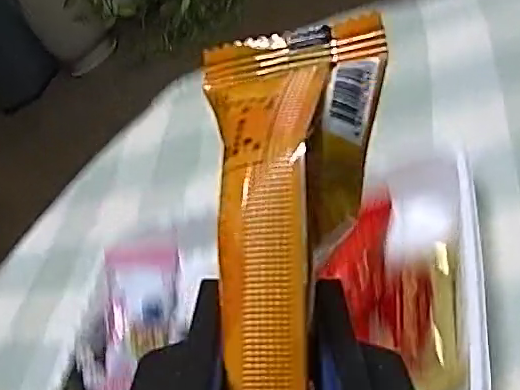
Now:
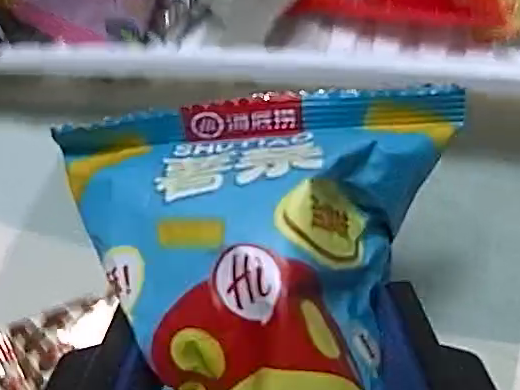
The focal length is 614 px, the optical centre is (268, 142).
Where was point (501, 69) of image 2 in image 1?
out of view
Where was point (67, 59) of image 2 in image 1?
out of view
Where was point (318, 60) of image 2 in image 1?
out of view
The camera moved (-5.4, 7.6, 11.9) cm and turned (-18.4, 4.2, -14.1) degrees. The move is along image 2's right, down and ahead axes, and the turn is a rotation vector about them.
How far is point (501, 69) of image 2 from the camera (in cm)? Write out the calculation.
Same point in image 1: out of view, so can't triangulate
Depth by eye: about 14.1 cm
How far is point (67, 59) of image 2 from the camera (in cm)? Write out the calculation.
Same point in image 1: out of view, so can't triangulate
Depth by eye: about 19.3 cm
